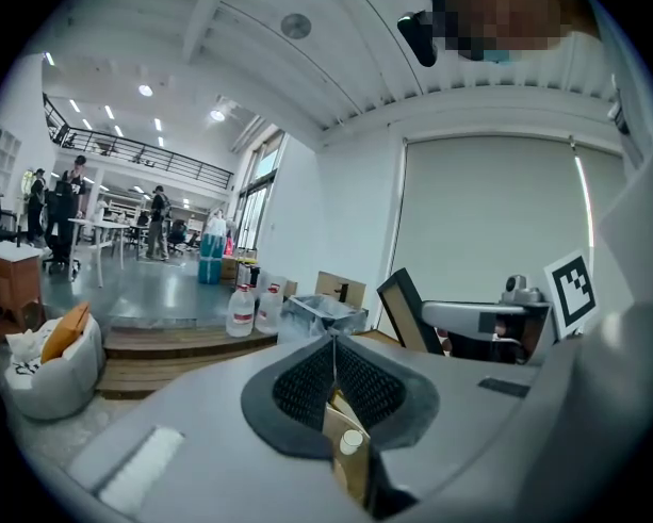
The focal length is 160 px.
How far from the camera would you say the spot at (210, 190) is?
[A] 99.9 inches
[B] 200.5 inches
B
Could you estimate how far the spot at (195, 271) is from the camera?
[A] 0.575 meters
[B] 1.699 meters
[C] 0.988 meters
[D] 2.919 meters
D
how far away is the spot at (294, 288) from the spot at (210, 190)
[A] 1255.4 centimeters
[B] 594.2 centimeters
B
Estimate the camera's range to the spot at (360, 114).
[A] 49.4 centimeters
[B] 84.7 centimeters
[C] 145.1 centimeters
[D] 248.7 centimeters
C
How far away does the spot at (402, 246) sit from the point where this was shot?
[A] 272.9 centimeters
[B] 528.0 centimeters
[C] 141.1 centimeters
C
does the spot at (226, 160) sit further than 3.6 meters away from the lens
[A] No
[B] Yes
B
